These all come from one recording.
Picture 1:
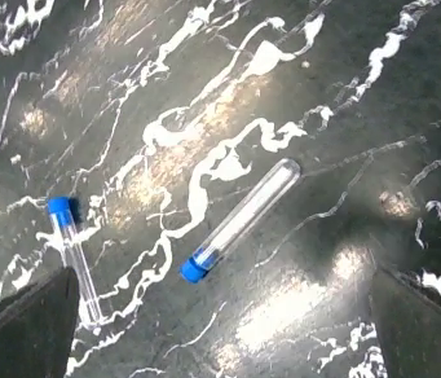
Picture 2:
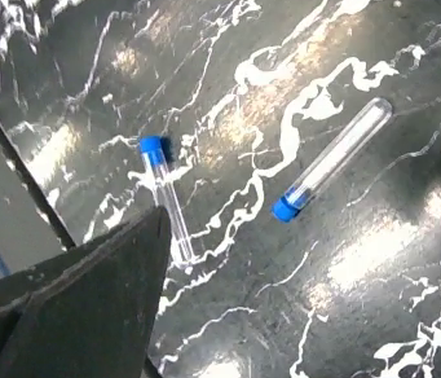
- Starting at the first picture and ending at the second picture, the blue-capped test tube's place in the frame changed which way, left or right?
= right
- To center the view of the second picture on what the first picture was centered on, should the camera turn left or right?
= right
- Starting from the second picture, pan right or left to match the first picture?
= right
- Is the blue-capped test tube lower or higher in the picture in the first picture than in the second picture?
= lower
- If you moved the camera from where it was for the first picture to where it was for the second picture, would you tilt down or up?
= down
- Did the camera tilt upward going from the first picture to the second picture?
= no
